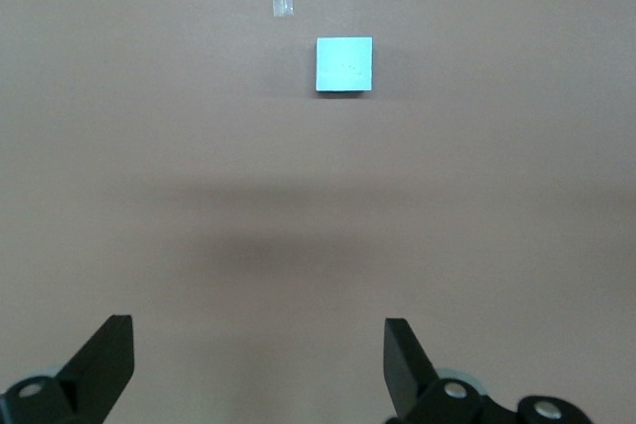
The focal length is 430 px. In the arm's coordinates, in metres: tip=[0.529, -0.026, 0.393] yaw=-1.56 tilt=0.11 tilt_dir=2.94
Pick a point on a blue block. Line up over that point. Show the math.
Blue block: pixel (343, 57)
Going straight down, the gripper lands at: (286, 151)
Offset right in the image ≈ 0.070 m
Offset up in the image ≈ 0.116 m
Image right, in the arm's axes = (cos(yaw), sin(yaw)) = (cos(-1.56), sin(-1.56)) = (0.011, -1.000)
Image up, in the arm's axes = (-sin(yaw), cos(yaw)) = (1.000, 0.011)
Move = offset right × image right + offset up × image up = 0.070 × (0.011, -1.000) + 0.116 × (1.000, 0.011) = (0.117, -0.069) m
New position = tip + move = (0.529, -0.026) + (0.117, -0.069) = (0.646, -0.095) m
Distance to move = √(0.117² + (-0.069)²) = 0.136 m
Already lined up (within 0.02 m)? 0.136 ≥ 0.02, so no
